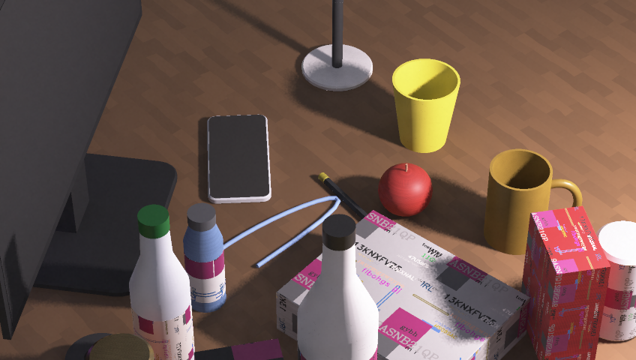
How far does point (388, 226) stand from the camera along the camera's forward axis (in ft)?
5.983

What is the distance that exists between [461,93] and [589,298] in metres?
0.475

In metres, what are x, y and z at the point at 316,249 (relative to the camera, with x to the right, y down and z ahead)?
(-0.002, 0.078, 1.879)

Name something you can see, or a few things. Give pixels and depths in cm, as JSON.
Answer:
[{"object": "monitor", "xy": [50, 148], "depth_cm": 170.7}]

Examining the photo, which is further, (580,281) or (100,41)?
(100,41)

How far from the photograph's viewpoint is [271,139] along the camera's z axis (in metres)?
2.020

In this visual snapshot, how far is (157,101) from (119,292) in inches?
13.35

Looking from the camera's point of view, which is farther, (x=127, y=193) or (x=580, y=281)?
(x=127, y=193)

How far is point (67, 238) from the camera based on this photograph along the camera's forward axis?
187.8 cm

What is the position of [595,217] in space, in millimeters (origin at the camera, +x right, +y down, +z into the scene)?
(320, 43, 1918)

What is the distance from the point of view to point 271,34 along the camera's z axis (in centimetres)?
217.6

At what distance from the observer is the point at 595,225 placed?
1.908 meters

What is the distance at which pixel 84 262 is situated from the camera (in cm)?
185.0

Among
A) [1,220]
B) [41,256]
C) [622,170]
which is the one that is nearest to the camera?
[1,220]

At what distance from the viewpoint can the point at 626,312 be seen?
5.710 feet

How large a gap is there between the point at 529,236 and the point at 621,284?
10.6 cm

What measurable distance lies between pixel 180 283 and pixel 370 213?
0.958 feet

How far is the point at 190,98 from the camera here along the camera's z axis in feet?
6.817
